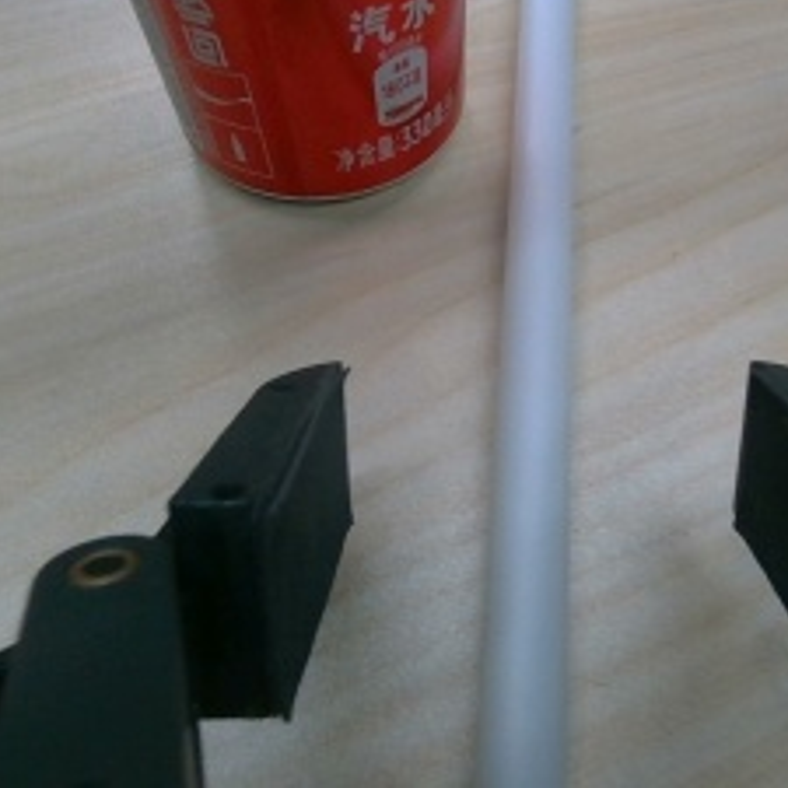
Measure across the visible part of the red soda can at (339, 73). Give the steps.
Real size ≈ 5.1 cm
Opposite edges: (162, 73), (460, 73)
Size in pixels = 460 - 162 = 298 px
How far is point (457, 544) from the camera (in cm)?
11.6
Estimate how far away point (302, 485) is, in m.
0.077
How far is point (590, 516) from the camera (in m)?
0.119
